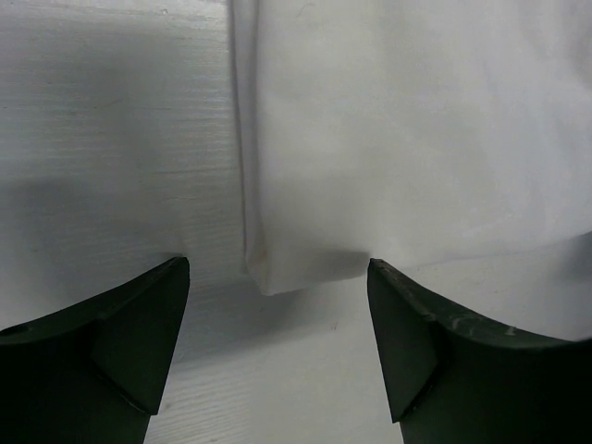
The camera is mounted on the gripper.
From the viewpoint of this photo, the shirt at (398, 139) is 6.3 inches away.
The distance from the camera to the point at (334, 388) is 8.9 inches.
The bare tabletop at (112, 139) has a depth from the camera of 4.7 inches.
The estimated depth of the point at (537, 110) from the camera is 7.1 inches.
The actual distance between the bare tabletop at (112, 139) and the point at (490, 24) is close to 6.1 inches.
